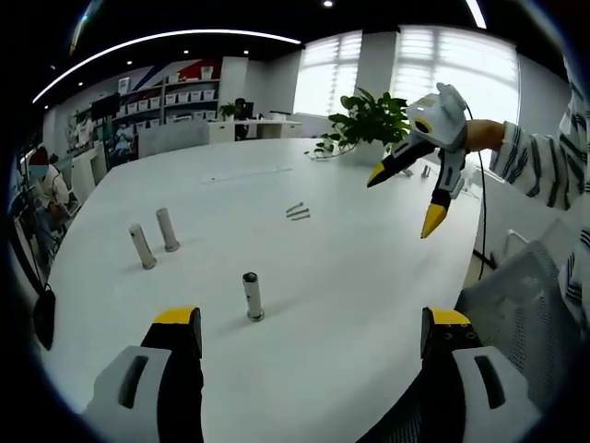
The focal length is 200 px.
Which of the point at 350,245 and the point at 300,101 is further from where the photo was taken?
the point at 300,101

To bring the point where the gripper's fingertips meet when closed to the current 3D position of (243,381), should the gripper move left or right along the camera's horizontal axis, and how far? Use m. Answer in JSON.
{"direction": "left", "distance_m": 0.061}

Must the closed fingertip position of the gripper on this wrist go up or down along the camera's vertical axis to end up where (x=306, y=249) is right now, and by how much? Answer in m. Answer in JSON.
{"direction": "up", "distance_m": 0.023}

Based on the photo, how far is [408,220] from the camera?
1.397ft

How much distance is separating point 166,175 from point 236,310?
1.805 feet

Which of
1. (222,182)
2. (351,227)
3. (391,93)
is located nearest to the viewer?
(351,227)

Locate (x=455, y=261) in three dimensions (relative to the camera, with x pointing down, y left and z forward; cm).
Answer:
(7.2, -29.8, 30.7)

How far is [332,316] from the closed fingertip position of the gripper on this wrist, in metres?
0.099

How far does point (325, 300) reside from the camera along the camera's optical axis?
0.721 ft

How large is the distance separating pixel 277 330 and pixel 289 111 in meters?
4.482

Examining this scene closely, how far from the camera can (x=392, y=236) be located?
1.168 ft

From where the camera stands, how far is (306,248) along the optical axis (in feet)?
0.973

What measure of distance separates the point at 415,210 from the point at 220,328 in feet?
1.705

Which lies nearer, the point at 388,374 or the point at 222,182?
the point at 388,374

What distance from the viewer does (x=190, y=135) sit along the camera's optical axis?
2.763ft

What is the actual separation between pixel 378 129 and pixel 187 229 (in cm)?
76.2

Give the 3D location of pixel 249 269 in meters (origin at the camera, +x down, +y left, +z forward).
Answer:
(0.058, 0.077, 0.244)

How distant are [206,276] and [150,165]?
0.708 metres

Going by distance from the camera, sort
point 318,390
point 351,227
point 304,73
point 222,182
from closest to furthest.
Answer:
point 318,390 → point 351,227 → point 222,182 → point 304,73

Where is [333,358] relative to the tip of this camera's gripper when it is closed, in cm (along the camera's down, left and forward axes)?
(7.1, -2.1, 4.2)

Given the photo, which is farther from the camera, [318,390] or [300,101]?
[300,101]

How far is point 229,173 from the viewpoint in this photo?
0.540 m

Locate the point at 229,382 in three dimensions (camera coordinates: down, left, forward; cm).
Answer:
(13.9, 7.0, 12.1)

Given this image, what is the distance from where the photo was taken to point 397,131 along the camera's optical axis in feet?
2.351

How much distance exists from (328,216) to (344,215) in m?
0.036

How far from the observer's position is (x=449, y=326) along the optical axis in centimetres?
7.0

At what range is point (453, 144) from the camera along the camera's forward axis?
0.183 meters
